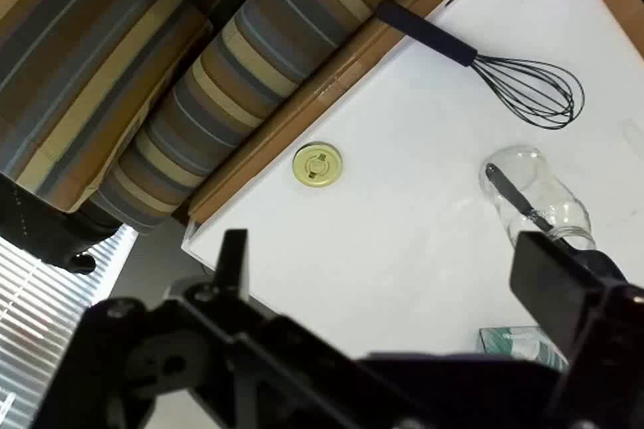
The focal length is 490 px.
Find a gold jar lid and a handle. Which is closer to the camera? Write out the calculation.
Gold jar lid: pixel (317, 162), depth ≈ 65.3 cm
Handle: pixel (391, 12), depth ≈ 54.2 cm
Comparison: 54.2 < 65.3
Answer: handle
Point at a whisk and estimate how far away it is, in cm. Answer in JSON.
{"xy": [539, 89], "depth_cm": 59.1}
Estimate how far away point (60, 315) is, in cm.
106.8
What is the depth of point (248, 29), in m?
0.629
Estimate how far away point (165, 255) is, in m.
1.316
